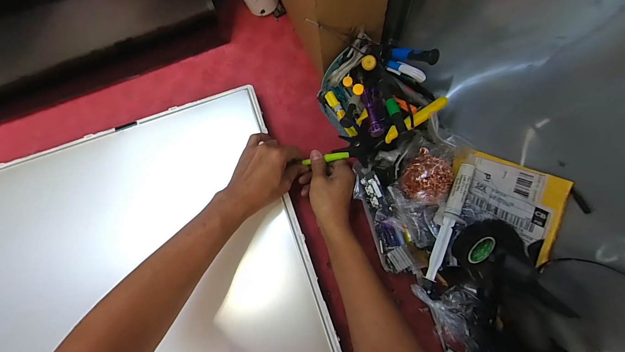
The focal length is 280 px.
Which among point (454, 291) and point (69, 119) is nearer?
point (454, 291)

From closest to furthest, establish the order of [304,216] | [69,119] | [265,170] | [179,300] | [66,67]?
[179,300]
[265,170]
[304,216]
[69,119]
[66,67]

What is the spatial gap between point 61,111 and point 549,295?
30.77 inches

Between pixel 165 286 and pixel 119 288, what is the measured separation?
4.3 cm

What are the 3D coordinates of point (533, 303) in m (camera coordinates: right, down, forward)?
(0.227, 0.131, 0.283)

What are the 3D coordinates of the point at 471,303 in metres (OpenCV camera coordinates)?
(0.215, 0.172, 0.374)

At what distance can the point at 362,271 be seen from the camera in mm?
356

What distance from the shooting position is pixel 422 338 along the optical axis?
38.7cm

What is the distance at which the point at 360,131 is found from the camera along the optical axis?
0.370m

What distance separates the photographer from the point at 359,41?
362 millimetres

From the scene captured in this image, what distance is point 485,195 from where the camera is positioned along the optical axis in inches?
13.27

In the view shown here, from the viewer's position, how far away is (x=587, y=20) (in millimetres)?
417

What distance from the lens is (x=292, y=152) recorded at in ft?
1.308

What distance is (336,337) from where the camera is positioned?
37.3cm

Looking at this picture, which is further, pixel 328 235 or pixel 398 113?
pixel 328 235

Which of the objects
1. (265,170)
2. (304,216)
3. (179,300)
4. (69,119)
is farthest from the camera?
(69,119)

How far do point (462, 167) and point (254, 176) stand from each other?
0.868ft

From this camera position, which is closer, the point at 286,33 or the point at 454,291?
the point at 454,291

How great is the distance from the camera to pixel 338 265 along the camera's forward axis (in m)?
0.374

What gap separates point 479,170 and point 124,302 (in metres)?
0.415

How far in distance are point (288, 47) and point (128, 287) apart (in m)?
0.450

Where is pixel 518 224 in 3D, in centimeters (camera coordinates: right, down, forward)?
(22.9, 5.4, 30.7)

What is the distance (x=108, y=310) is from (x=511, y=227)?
429mm
